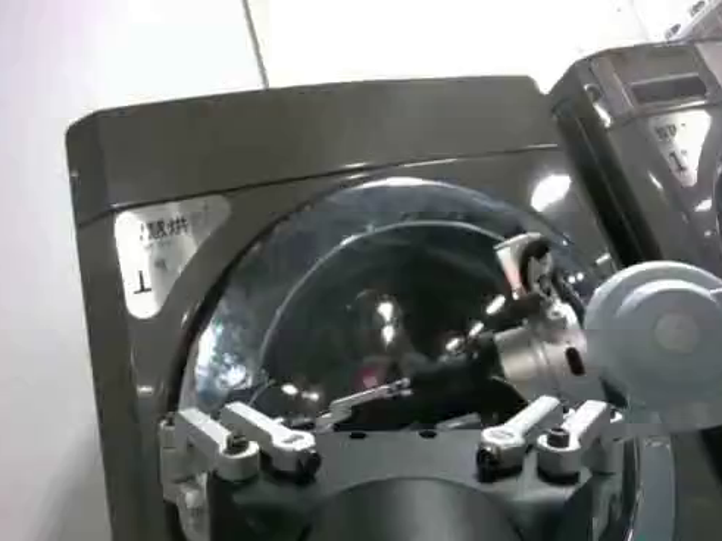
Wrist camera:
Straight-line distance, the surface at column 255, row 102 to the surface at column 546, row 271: 0.44 m.
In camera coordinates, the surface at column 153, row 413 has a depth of 0.47 m.
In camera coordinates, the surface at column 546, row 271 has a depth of 0.35 m.
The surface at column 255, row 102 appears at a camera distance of 0.62 m.
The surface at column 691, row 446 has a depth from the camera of 0.63 m.
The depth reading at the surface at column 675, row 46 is 0.83 m.
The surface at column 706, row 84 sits 0.80 m from the camera.
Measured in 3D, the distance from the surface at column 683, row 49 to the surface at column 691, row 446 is 0.65 m.
